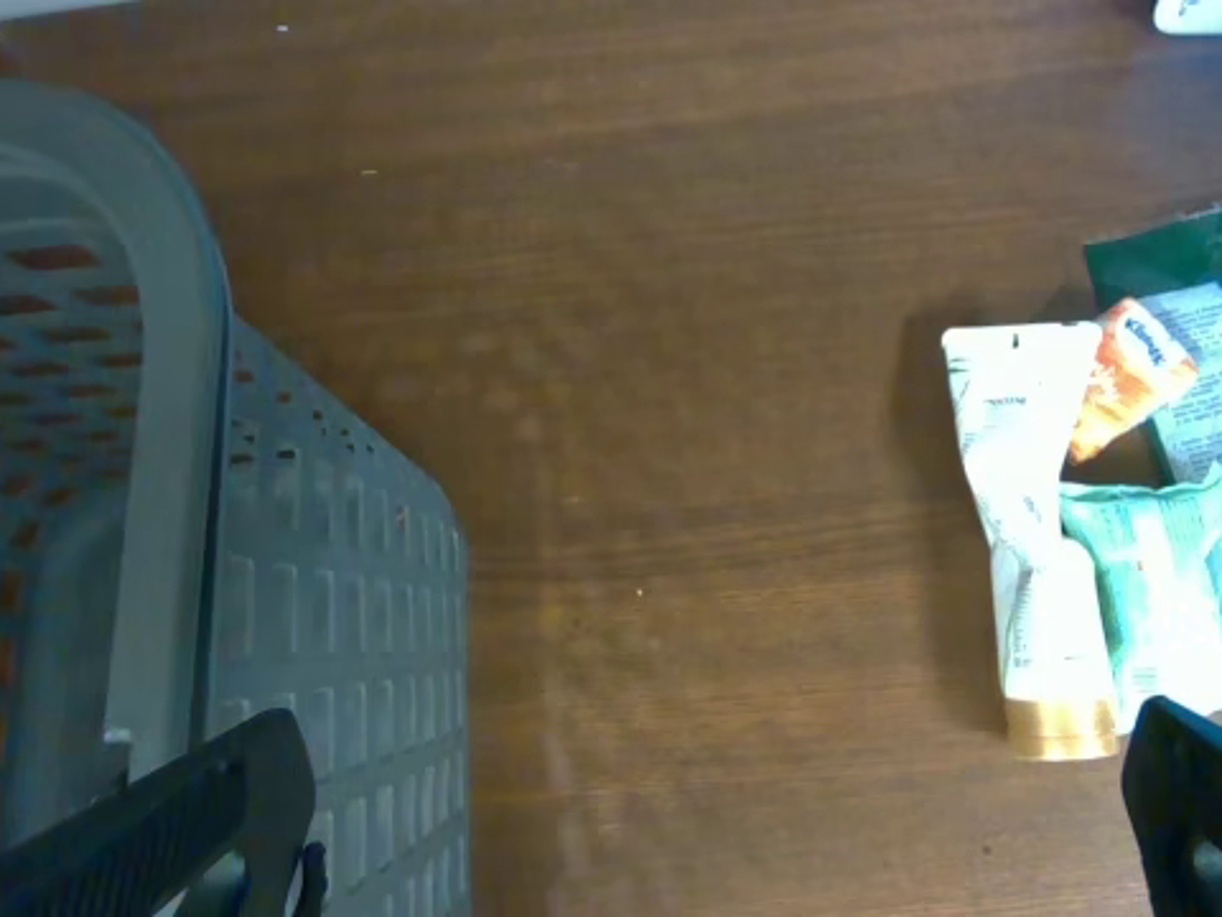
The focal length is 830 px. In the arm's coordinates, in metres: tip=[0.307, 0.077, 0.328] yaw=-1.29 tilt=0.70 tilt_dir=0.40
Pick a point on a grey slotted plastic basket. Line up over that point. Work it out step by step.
Grey slotted plastic basket: at (187, 551)
Spot straight below the gripper: (786, 681)
Gap right in the image ≈ -0.113 m
Gap up in the image ≈ 0.030 m
Image right, in the arm's axes = (cos(yaw), sin(yaw)) = (cos(-1.29), sin(-1.29)) = (0.277, -0.961)
Image up, in the arm's axes = (-sin(yaw), cos(yaw)) = (0.961, 0.277)
Move = gap right * image right + gap up * image up = -0.113 * (0.277, -0.961) + 0.030 * (0.961, 0.277) = (-0.002, 0.117) m
Goal = tip + move = (0.307, 0.077) + (-0.002, 0.117) = (0.305, 0.194) m
Distance to move = sqrt((-0.002)^2 + 0.117^2) = 0.117 m
Lined up before moving (within 0.02 m)? 0.117 >= 0.02, so no
